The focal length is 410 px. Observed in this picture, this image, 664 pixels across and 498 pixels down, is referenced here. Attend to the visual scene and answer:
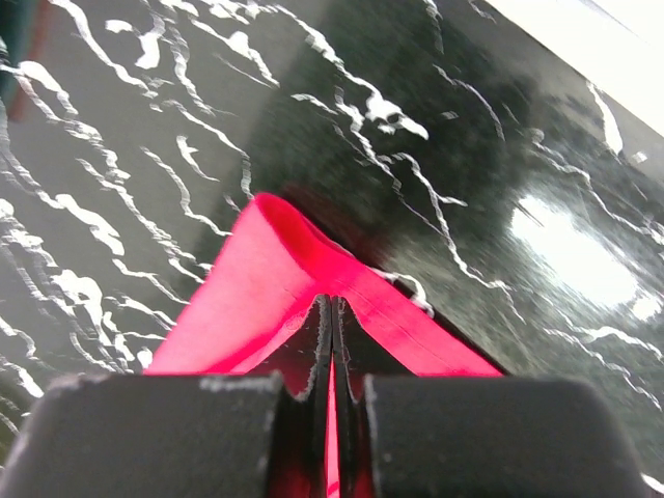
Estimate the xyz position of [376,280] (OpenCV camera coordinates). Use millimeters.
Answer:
(18, 12, 187)

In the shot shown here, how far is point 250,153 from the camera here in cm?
19.3

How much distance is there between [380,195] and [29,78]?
21.1 cm

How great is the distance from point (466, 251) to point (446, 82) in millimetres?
69

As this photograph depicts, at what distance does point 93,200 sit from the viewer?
238mm

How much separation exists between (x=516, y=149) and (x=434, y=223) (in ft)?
0.140

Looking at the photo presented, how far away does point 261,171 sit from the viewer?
0.194 metres

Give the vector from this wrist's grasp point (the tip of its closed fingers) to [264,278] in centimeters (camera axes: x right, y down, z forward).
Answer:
(-3.2, -0.8, 4.1)

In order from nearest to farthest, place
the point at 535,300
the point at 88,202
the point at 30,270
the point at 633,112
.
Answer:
the point at 633,112
the point at 535,300
the point at 88,202
the point at 30,270

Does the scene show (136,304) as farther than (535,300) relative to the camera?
Yes

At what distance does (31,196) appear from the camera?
0.255 metres

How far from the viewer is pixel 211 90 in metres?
0.190

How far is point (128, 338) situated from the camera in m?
0.265

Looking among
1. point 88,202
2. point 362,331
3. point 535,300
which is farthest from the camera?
point 88,202

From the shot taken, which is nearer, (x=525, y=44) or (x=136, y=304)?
(x=525, y=44)

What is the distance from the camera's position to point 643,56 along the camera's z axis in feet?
0.438

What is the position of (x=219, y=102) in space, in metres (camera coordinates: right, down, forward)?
(-0.055, -0.071, 0.191)

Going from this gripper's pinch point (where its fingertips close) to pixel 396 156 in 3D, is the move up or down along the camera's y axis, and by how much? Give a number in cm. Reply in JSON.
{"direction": "up", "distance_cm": 6.0}

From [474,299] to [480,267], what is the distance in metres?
0.015

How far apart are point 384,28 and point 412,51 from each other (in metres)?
0.014

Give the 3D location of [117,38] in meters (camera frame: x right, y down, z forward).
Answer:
(-0.108, -0.106, 0.199)

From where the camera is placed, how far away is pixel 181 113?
0.200 m

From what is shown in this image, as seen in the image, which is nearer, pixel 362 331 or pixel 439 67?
pixel 362 331

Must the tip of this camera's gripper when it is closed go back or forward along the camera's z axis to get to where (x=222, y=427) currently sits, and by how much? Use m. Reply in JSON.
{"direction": "back", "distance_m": 0.113}

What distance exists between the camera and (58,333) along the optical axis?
0.948ft

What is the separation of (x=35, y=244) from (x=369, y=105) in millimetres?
242

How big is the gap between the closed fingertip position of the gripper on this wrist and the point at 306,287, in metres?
0.039
